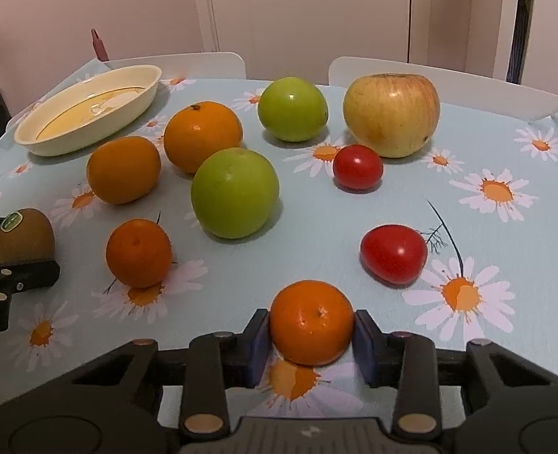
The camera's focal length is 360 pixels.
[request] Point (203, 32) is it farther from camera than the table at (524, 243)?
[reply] yes
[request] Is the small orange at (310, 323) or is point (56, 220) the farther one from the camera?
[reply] point (56, 220)
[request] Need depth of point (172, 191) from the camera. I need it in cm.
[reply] approximately 26.9 centimeters
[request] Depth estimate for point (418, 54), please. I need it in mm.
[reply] approximately 1060 millimeters
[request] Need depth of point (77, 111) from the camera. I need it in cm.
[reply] approximately 42.8 centimeters
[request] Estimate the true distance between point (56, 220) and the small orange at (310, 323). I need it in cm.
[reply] approximately 24.2 centimeters
